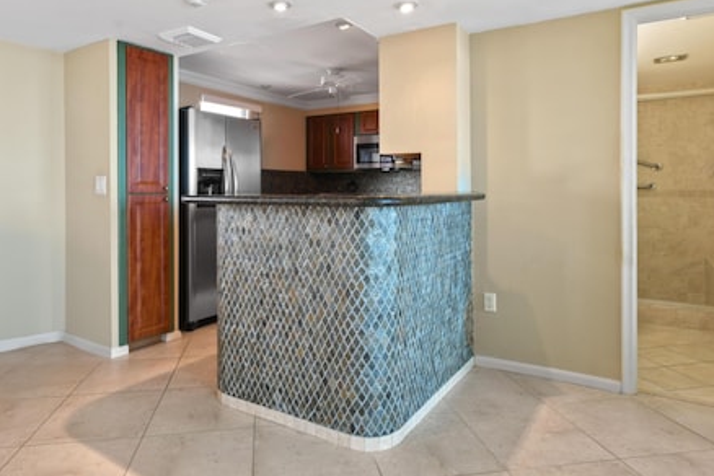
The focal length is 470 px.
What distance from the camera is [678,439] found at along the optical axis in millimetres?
2266

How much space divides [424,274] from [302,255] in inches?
25.3

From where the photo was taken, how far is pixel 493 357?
10.3 ft

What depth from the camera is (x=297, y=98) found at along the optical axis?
5681mm

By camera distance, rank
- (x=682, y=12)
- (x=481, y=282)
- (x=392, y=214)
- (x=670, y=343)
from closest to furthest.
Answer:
(x=392, y=214), (x=682, y=12), (x=481, y=282), (x=670, y=343)

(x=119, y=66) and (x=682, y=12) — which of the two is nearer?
(x=682, y=12)

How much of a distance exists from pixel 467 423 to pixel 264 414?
0.98 meters

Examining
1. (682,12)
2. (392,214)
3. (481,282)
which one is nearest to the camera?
(392,214)

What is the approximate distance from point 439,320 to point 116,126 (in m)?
2.51

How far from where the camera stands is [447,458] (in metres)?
2.06

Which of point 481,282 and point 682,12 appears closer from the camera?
point 682,12

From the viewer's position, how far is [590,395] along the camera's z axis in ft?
9.05

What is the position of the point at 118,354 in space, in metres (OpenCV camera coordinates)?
(-1.66, 0.80, 3.29)

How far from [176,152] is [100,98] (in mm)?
664

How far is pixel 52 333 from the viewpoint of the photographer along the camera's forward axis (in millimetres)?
3616

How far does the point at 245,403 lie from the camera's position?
96.5 inches

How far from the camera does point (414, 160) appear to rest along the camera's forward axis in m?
3.20

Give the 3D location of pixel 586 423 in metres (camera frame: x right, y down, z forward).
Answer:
(1.10, 0.88, 2.42)

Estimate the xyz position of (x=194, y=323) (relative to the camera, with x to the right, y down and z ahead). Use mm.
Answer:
(-1359, 702, 3972)

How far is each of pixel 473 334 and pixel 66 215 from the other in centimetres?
313

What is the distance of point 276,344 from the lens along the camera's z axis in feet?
7.58

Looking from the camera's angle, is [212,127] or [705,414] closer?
[705,414]

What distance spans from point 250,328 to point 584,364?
1.95 meters
